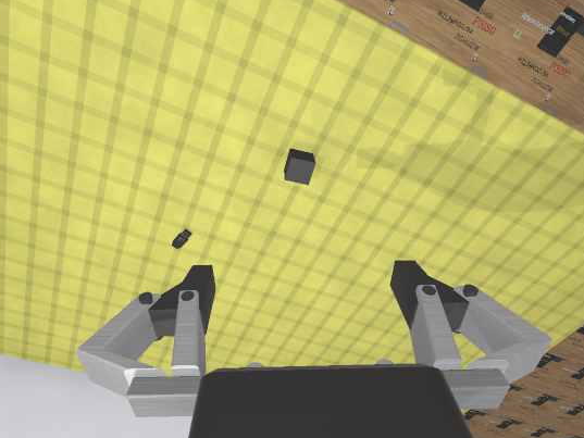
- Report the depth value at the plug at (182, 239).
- From the lens, the plug at (182, 239) is about 46.7 cm away.
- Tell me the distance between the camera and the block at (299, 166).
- The scene depth at the block at (299, 166) is 39.1 cm.
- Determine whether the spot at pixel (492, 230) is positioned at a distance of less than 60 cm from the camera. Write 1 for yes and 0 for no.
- 1
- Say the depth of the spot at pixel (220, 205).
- From the viewpoint of this photo, the spot at pixel (220, 205) is 45.1 cm away.
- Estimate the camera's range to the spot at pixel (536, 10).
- The distance from the camera to the spot at pixel (536, 10) is 100.6 cm.
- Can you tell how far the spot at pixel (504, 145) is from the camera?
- The range from the camera to the spot at pixel (504, 145) is 42.5 cm.
